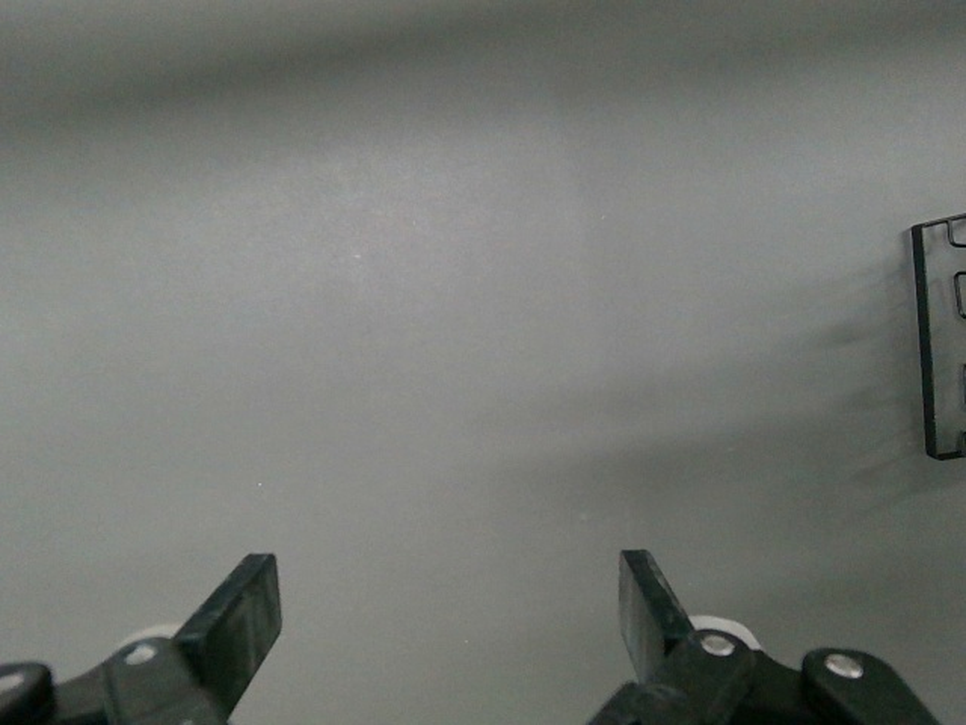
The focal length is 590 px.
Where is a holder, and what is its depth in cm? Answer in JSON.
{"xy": [939, 340], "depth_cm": 55.1}
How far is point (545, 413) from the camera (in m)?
0.572
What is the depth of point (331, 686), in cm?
62.5
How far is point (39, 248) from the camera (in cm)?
56.0
